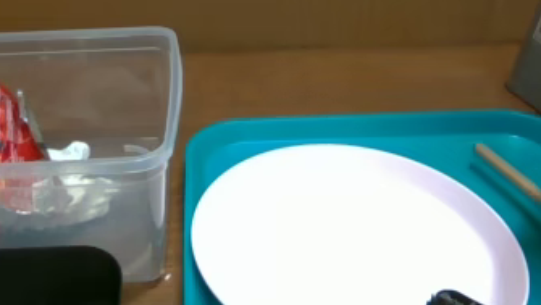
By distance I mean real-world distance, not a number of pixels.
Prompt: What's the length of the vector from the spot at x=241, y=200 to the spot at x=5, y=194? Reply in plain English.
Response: roughly 0.16 m

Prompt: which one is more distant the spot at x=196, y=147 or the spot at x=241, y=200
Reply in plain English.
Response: Looks like the spot at x=196, y=147.

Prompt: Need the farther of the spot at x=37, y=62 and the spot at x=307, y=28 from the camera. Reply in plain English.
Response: Probably the spot at x=307, y=28.

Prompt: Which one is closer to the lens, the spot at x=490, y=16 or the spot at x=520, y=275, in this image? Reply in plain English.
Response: Looks like the spot at x=520, y=275.

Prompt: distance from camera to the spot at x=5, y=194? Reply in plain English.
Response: Roughly 0.25 m from the viewpoint.

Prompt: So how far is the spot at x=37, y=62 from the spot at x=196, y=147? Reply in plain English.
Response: Approximately 0.14 m.

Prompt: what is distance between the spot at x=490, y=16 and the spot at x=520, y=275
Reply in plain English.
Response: About 0.40 m, straight-line.

